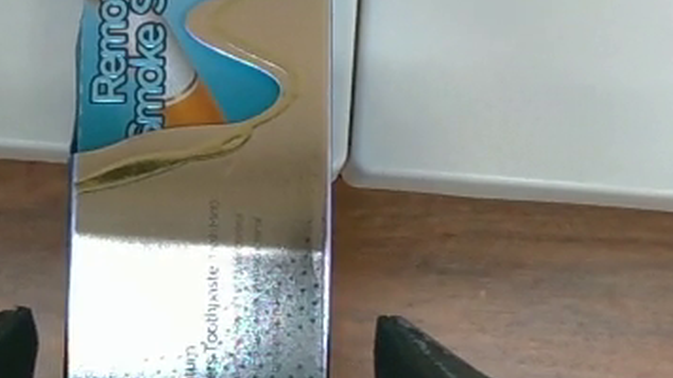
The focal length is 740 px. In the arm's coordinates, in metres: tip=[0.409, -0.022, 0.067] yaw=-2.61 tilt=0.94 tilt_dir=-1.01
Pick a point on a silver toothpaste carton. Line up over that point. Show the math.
Silver toothpaste carton: pixel (203, 131)
Spot straight below the gripper: (202, 333)
Error right in the image ≈ 0.001 m
Error up in the image ≈ 0.038 m
Image right, in the arm's axes = (cos(yaw), sin(yaw)) = (cos(-2.61), sin(-2.61)) = (-0.862, -0.507)
Image up, in the arm's axes = (-sin(yaw), cos(yaw)) = (0.507, -0.862)
Move = error right · image right + error up · image up = 0.001 · (-0.862, -0.507) + 0.038 · (0.507, -0.862) = (0.018, -0.033) m
Target = tip + move = (0.409, -0.022) + (0.018, -0.033) = (0.427, -0.055) m
Distance to move = √(0.018² + (-0.033)²) = 0.038 m
Lined up before the move (within 0.02 m)? 0.038 ≥ 0.02, so no
